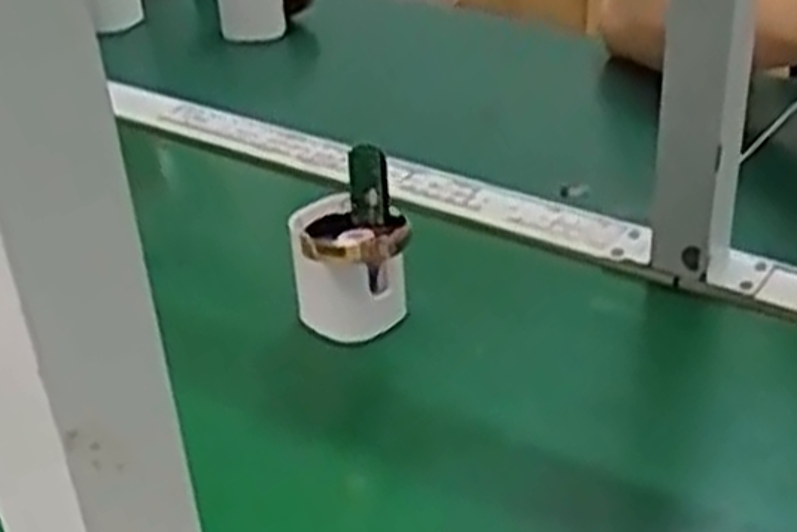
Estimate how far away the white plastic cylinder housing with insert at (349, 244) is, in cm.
62.5
